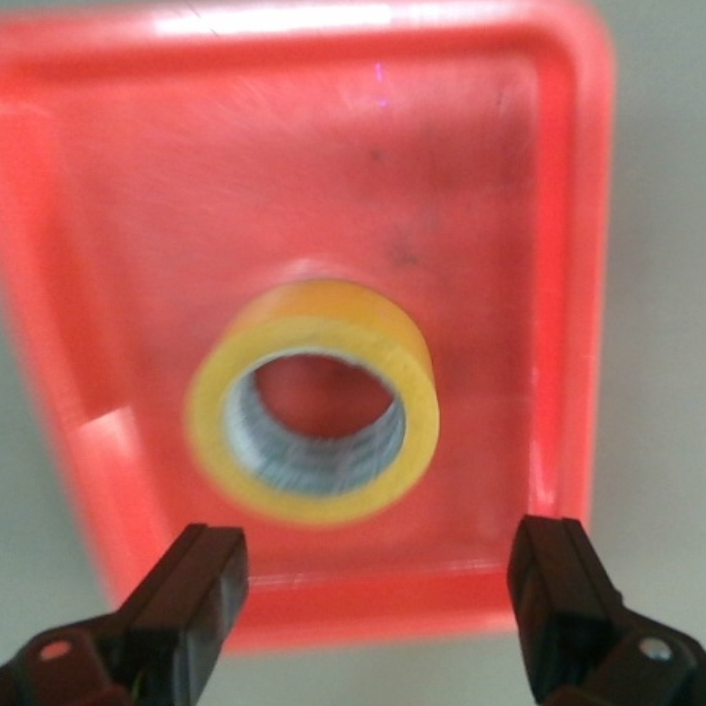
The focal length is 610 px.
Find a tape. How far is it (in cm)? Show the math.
Pixel: (297, 478)
Edge pixels: (188, 402), (437, 402)
Apparent span = 437 − 188 = 249 px
Actual span ≈ 11.2 cm
Distance from the camera = focal length × actual span ÷ apparent span = 610 × 11.2 ÷ 249 = 27.4 cm
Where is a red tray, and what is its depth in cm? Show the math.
Pixel: (163, 163)
Edge pixels: (14, 337), (599, 301)
Apparent span = √((599 − 14)² + (337 − 301)²) = 586 px
Actual span ≈ 26.9 cm
Distance from the camera = focal length × actual span ÷ apparent span = 610 × 26.9 ÷ 586 = 28.0 cm
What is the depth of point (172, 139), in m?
0.27
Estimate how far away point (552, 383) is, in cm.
32.0
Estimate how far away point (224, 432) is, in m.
0.28
